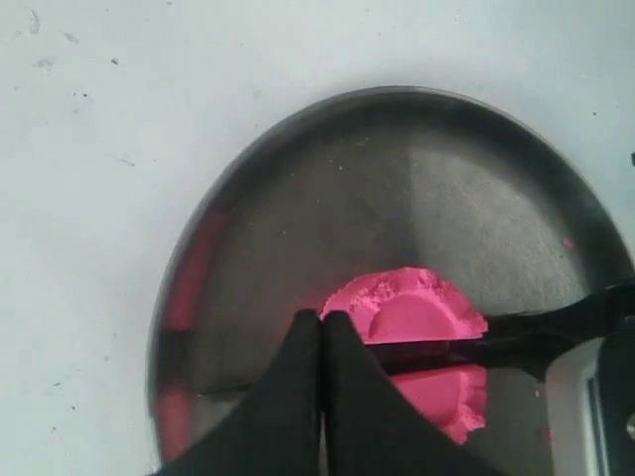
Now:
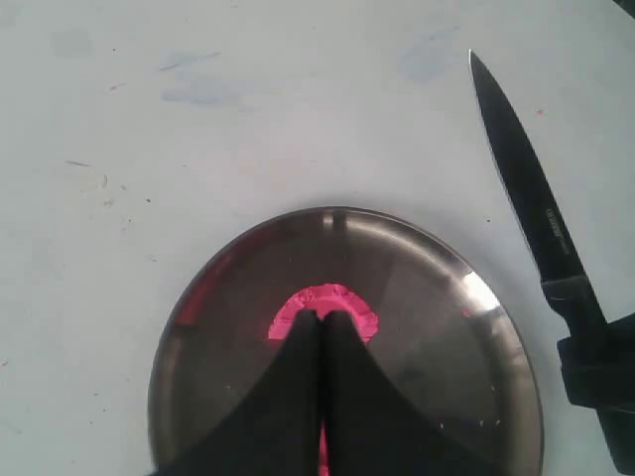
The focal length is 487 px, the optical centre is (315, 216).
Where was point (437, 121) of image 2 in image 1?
out of view
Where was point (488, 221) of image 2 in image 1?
[594, 114]
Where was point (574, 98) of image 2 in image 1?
out of view
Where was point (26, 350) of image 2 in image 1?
out of view
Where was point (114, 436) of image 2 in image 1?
[94, 445]
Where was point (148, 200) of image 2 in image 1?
[113, 62]
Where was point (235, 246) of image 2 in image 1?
[262, 145]
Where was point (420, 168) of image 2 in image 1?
[511, 31]
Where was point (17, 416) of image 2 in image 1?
out of view
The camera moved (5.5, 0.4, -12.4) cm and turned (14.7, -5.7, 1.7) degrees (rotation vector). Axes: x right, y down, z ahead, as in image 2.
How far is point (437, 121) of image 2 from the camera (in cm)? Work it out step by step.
Match in image 1: out of view, so can't triangulate
Depth ≈ 46.1 cm
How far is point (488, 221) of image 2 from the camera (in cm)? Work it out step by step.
Match in image 1: (594, 114)
Lens distortion: small
With the camera's turn undone = (594, 114) rotated by (-14.7, 5.7, -1.7) degrees = (653, 229)
Shift in x = 653 − 488 = 165 px
Pixels from centre = 653 − 315 = 338 px
Depth = (focal length × move right − pixels from centre × move ahead) / shift = (487 × 5.5 − 338 × (-12.4)) / 165 = (2678.5 − (-4191.2)) / 165 = 6869.7 / 165 = 41.6 cm
